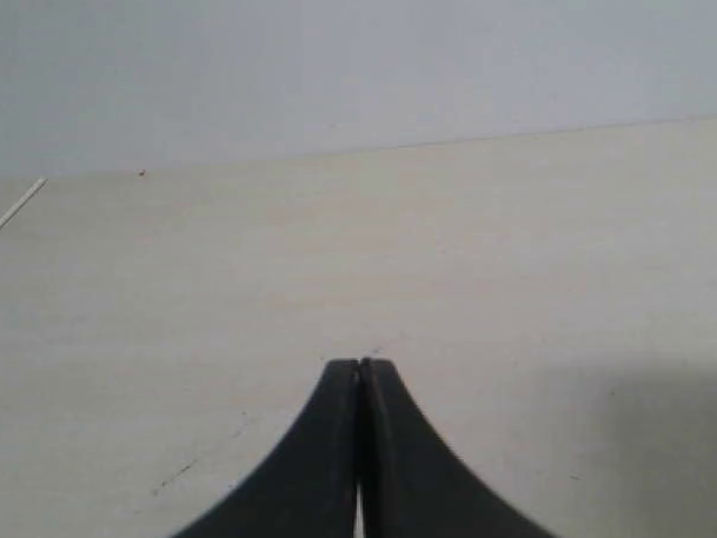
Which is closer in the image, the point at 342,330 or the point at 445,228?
the point at 342,330

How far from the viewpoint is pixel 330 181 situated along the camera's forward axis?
62.4 centimetres

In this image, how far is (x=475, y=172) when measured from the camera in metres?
0.611

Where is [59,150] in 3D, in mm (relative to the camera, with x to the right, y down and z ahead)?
(-345, -137, 670)

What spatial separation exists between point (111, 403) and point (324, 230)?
0.238 metres

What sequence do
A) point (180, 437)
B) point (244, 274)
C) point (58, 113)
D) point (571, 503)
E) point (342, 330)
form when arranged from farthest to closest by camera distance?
point (58, 113) > point (244, 274) > point (342, 330) > point (180, 437) > point (571, 503)

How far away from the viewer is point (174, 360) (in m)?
0.412

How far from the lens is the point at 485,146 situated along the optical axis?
26.16 inches

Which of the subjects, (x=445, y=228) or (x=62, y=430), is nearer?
(x=62, y=430)

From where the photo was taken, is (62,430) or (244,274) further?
(244,274)

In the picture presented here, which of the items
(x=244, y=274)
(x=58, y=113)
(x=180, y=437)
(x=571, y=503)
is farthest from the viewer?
(x=58, y=113)

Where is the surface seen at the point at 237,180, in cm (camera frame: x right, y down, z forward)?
(-13.6, -9.9, 64.8)

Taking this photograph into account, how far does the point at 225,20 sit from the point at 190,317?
0.321 metres

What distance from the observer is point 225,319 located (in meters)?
0.444

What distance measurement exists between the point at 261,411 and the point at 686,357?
0.880ft

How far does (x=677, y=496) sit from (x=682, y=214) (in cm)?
29.1

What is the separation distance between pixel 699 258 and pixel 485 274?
16.4cm

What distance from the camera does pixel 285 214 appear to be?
573mm

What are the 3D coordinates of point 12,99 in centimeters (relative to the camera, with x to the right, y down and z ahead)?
(-37.7, -18.5, 63.1)

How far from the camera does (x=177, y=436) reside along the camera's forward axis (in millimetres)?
356

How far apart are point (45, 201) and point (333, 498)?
679 mm

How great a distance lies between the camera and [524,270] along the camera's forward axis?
1.510 ft

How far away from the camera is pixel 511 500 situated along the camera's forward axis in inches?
11.84
